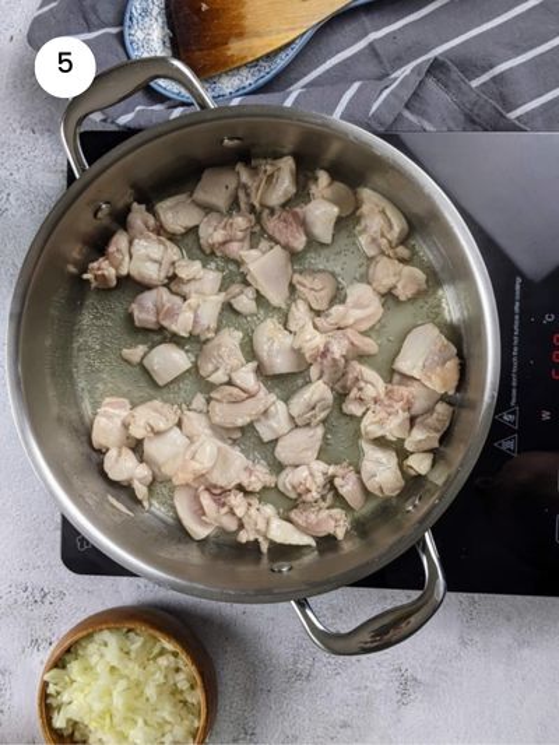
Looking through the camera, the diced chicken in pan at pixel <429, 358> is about 86.0 centimetres away.
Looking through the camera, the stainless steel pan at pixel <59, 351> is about 89.3 centimetres away.
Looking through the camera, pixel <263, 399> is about 87.7 centimetres away.
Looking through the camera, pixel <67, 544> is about 89.7 centimetres away.
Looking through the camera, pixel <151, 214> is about 89.2 centimetres away.
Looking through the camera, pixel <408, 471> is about 87.2 centimetres away.
